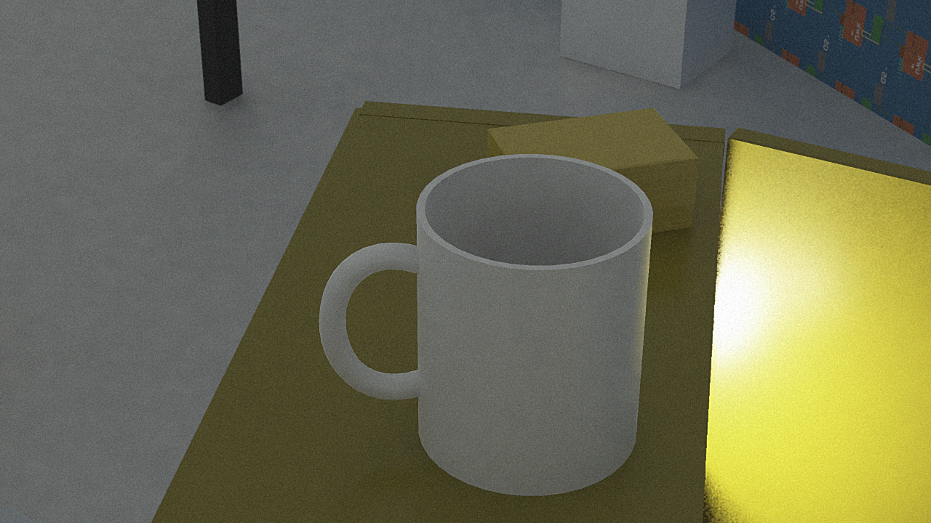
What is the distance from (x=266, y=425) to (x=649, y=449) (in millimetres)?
150

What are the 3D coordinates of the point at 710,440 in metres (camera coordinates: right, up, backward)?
(0.143, -0.105, -0.968)

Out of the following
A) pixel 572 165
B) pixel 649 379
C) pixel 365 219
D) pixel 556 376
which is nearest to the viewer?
pixel 556 376

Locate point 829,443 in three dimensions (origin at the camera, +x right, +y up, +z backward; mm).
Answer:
(204, -102, -928)

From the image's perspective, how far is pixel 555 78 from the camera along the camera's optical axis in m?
4.025

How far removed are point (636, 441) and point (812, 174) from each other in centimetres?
26.5

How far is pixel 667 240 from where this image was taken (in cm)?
77.7

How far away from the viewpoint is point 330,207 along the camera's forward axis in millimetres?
801

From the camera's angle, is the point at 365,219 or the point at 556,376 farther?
the point at 365,219

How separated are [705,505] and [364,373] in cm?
42.2

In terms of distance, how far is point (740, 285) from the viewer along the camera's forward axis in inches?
35.75

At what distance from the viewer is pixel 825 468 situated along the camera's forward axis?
0.937 m

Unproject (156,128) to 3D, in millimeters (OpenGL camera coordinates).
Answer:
(-706, 304, -3781)

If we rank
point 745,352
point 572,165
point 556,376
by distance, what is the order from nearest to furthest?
point 556,376 < point 572,165 < point 745,352

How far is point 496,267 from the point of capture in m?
0.567

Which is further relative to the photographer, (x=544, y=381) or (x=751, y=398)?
(x=751, y=398)

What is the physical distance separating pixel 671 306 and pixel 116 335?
244.0 centimetres

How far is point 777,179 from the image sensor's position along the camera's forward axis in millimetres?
867

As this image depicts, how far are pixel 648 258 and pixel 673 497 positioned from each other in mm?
91

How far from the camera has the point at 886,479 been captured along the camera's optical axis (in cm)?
92.1

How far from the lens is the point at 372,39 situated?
4.219 meters

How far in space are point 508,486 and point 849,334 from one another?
0.337 meters

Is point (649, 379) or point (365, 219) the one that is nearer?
point (649, 379)
